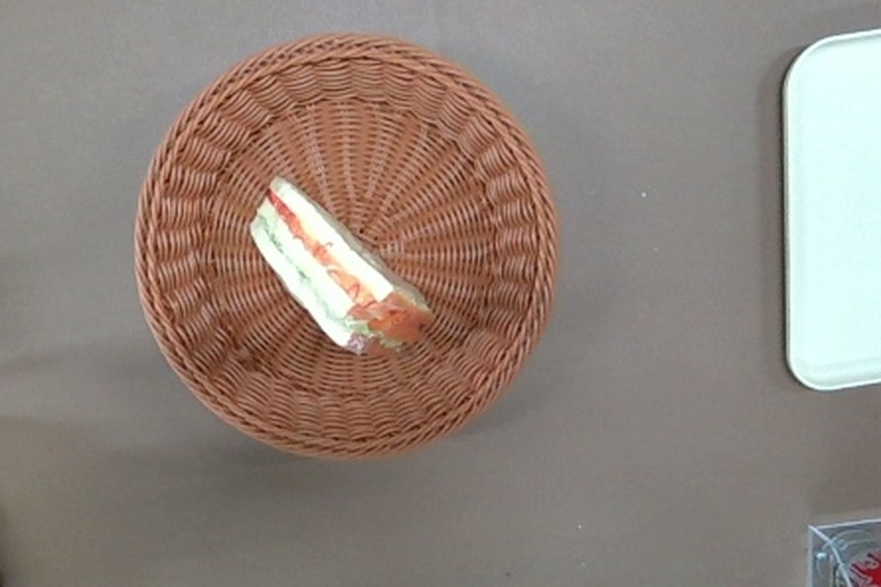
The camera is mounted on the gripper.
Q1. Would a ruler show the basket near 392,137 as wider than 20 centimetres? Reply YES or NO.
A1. YES

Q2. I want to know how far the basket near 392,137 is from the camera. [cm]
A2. 55 centimetres

